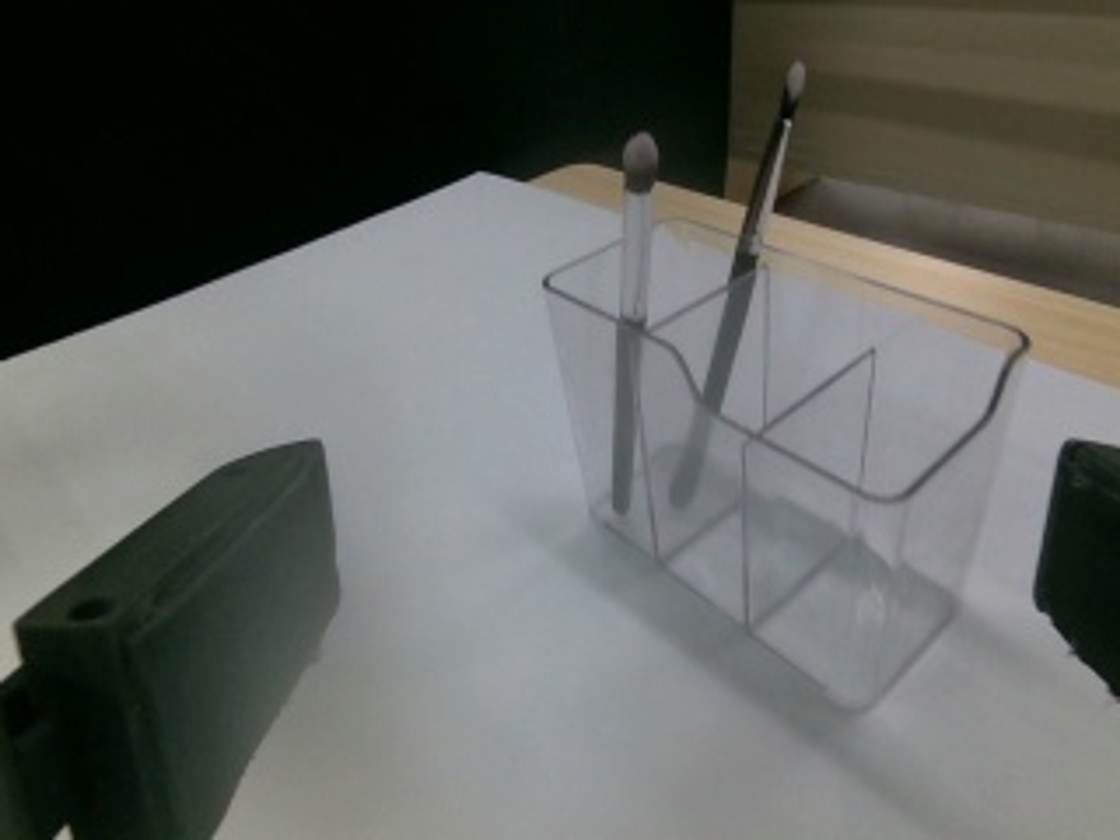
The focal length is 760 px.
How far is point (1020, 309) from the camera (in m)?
0.410
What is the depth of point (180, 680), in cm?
6.1
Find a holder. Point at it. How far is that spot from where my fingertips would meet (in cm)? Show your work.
Where the fingertips would meet: pixel (678, 462), depth ~ 11.2 cm
Holder: pixel (792, 477), depth ~ 18.5 cm
Ahead = object depth - fingertip depth = 18.5 - 11.2 = 7.3 cm
Right of the fingertips ~ 3.4 cm
Down from the fingertips ~ 0.8 cm
Straight-line distance = sqrt(ahead**2 + right**2 + down**2) = sqrt(7.3**2 + 3.4**2 + 0.8**2) = 8.1 cm
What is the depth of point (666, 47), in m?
1.168
